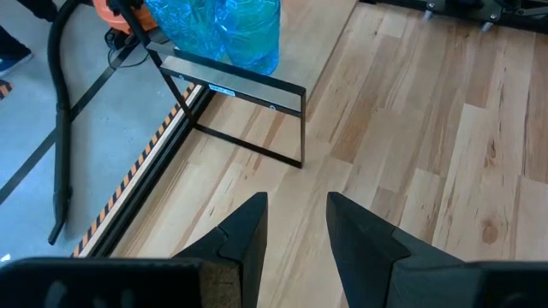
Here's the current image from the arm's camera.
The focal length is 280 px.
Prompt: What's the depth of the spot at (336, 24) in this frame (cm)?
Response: Looks like 35.8 cm.

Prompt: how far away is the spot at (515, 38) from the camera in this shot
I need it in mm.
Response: It's about 502 mm away.

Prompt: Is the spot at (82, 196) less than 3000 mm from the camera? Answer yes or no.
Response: Yes

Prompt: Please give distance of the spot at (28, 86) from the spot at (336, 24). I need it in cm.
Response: Around 221.0 cm, point to point.

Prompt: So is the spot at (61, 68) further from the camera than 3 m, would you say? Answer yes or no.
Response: No

